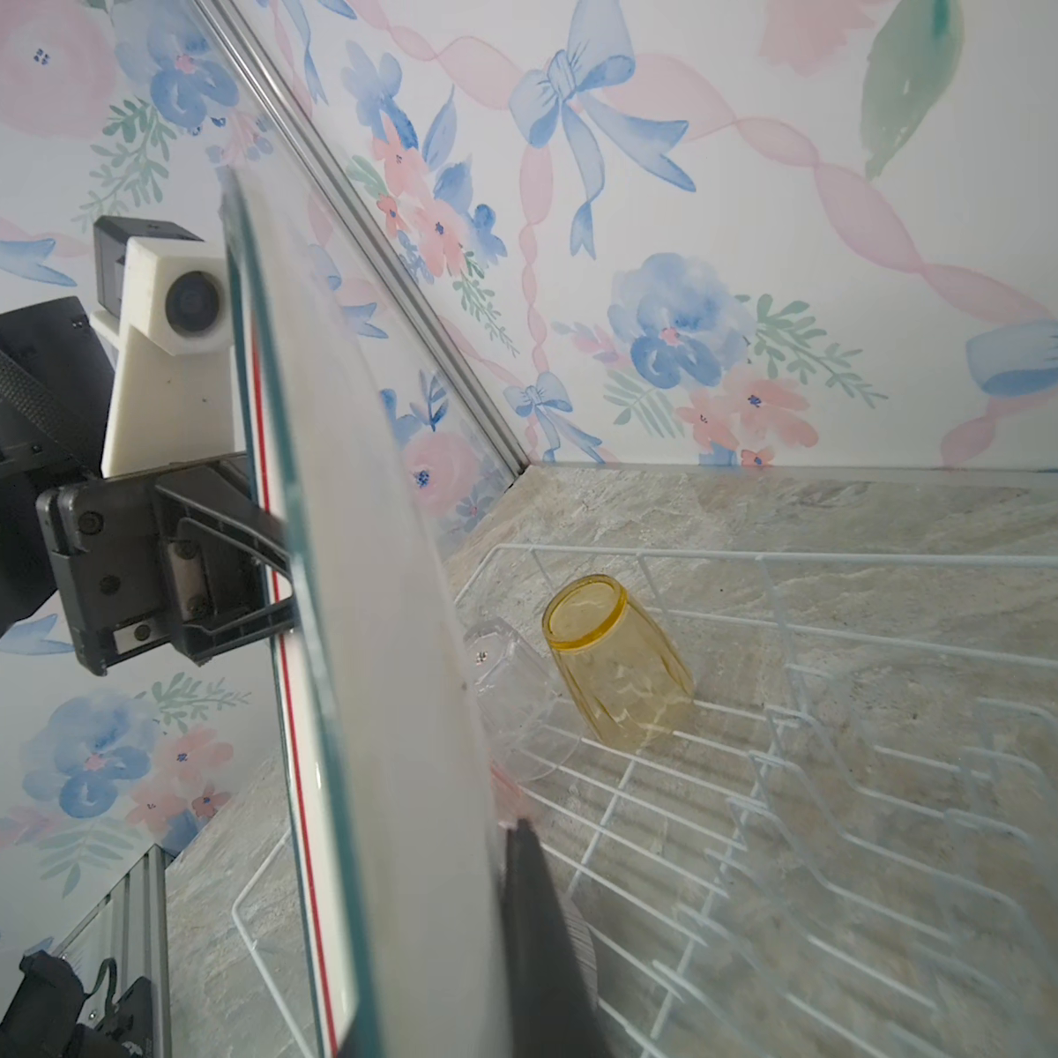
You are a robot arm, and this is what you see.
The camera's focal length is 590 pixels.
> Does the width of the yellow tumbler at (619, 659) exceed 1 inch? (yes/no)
Yes
